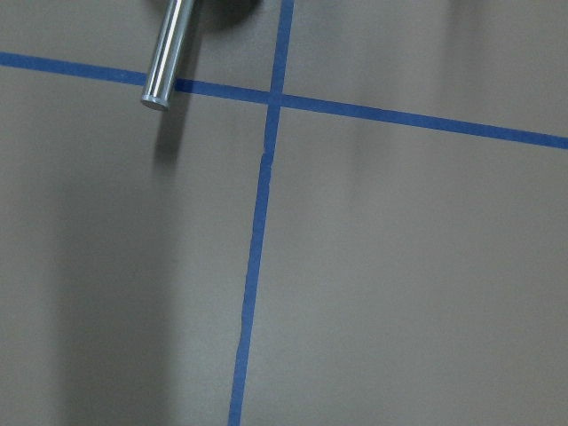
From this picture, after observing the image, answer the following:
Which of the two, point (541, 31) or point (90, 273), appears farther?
point (541, 31)

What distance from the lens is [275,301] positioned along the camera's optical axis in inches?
13.23

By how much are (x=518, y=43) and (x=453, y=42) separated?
5.9 cm

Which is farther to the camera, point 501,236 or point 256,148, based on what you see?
point 501,236

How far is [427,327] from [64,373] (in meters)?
0.30

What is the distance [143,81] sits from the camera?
31.4 centimetres

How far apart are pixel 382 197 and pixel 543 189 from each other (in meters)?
0.14

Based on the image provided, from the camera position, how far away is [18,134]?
307 millimetres

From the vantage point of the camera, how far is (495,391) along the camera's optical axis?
0.36 m

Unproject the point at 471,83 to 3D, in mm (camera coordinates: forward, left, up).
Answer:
(343, -156, 107)

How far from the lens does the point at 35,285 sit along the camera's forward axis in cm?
31.5

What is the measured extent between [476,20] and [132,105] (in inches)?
11.30

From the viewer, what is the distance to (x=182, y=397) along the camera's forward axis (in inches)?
13.10

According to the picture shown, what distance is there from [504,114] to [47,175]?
37.2 centimetres

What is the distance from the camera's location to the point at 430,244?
34.7 centimetres

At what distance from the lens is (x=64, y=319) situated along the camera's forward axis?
0.32m

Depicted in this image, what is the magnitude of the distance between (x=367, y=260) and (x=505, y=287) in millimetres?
126

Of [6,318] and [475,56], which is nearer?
[6,318]

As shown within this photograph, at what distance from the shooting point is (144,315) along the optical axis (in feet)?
1.07

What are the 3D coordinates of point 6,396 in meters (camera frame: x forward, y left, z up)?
(0.318, 0.217, -0.144)

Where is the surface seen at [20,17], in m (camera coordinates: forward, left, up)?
(0.303, 0.196, 0.144)
